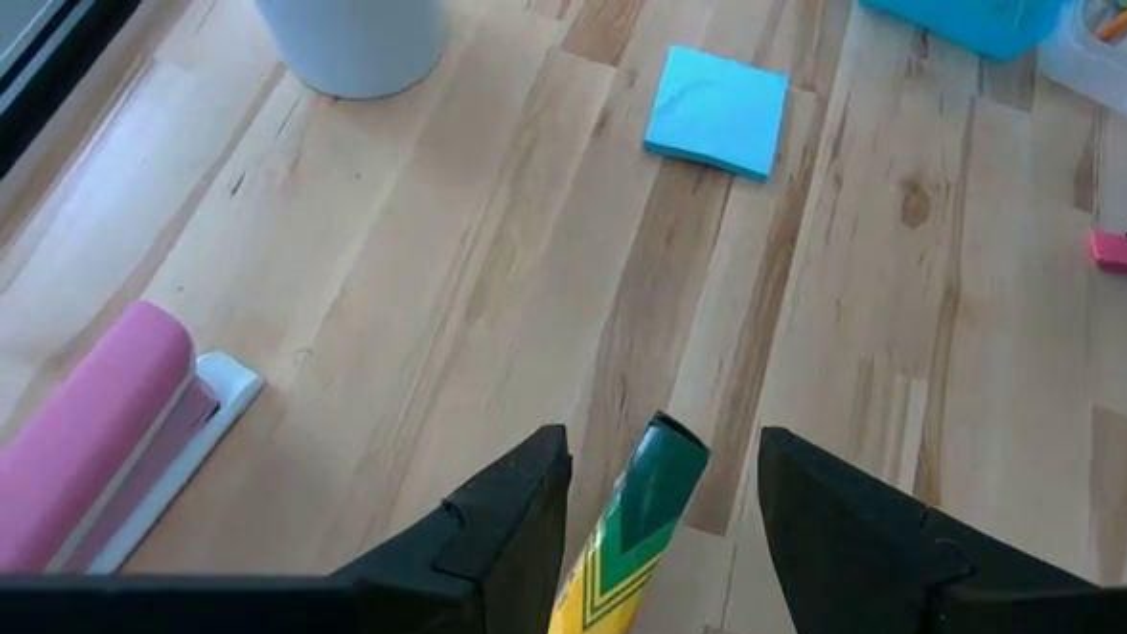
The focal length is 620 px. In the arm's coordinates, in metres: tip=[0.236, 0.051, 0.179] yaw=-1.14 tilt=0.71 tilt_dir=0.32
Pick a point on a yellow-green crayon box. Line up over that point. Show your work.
Yellow-green crayon box: at (623, 546)
Going straight down, the gripper lands at: (613, 524)
Gap right in the picture: about 0.004 m
Gap up in the picture: about -0.007 m
Picture right, in the arm's axes = (cos(yaw), sin(yaw)) = (cos(-1.14), sin(-1.14)) = (0.418, -0.909)
Picture up, in the arm's axes = (-sin(yaw), cos(yaw)) = (0.909, 0.418)
Move = gap right * picture right + gap up * picture up = 0.004 * (0.418, -0.909) + (-0.007) * (0.909, 0.418) = (-0.005, -0.007) m
Target = tip + move = (0.236, 0.051) + (-0.005, -0.007) = (0.231, 0.044) m
Length of the move = sqrt((-0.005)^2 + (-0.007)^2) = 0.009 m
Lined up already (within 0.02 m)? 0.009 < 0.02, so yes
